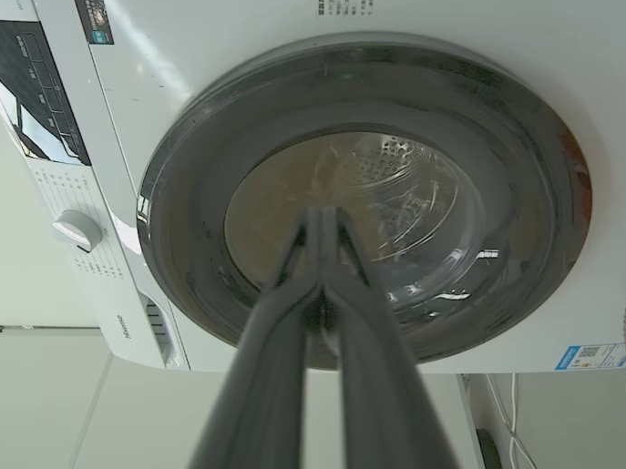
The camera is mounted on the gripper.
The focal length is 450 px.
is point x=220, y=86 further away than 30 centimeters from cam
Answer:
Yes.
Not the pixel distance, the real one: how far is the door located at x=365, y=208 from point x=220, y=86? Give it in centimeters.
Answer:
26.4
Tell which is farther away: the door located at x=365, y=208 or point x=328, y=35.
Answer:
door located at x=365, y=208
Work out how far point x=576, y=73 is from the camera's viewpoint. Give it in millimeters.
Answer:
399
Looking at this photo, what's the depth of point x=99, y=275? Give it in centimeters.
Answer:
60.1
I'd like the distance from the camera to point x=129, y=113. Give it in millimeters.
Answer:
432
